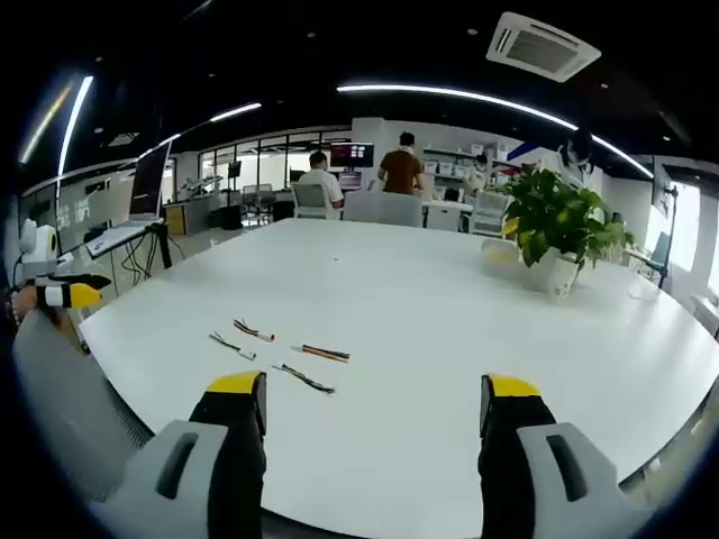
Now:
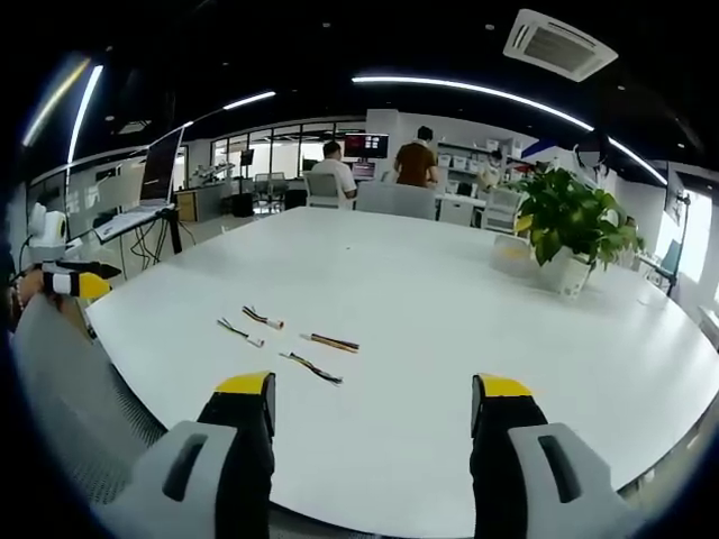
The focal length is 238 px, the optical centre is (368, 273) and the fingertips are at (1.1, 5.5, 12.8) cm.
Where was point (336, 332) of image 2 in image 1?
[326, 343]
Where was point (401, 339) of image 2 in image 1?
[392, 347]
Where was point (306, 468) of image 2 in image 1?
[301, 477]
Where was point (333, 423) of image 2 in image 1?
[327, 432]
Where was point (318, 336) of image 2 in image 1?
[309, 347]
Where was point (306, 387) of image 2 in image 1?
[298, 398]
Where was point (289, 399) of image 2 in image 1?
[281, 409]
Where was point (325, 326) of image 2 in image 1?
[316, 336]
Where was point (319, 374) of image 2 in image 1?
[312, 385]
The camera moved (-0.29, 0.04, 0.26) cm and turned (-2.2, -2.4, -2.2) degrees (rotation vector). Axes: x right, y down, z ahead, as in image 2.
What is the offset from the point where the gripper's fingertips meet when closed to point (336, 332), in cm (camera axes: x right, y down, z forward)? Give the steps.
In image 1: (326, 343)
Lens distortion: small
Corrected for the turn = (326, 343) rotated by (2.2, 2.4, 2.2) degrees = (334, 331)
Disparity in x = 334 - 336 = -2 px, too small to triangulate
Depth by eye ≈ 33.3 cm
Right of the camera ≈ -4.6 cm
Down from the camera ≈ 8.5 cm
From the fingertips = (right, down, depth) - fingertips = (-4.6, 8.5, 33.3) - (1.1, 5.5, 12.8) = (-5.7, 3.0, 20.5) cm
Is that point where the fingertips would close? no
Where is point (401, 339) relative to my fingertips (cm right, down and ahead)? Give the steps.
In image 1: (392, 347)
Lens distortion: small
Corrected for the turn = (392, 347) rotated by (2.2, 2.4, 2.2) degrees = (399, 338)
Disparity in x = 399 - 401 = -2 px, too small to triangulate
Depth by eye ≈ 32.9 cm
Right of the camera ≈ 4.8 cm
Down from the camera ≈ 9.4 cm
From the fingertips = (right, down, depth) - fingertips = (4.8, 9.4, 32.9) - (1.1, 5.5, 12.8) = (3.7, 3.9, 20.1) cm
Is that point where the fingertips would close? no
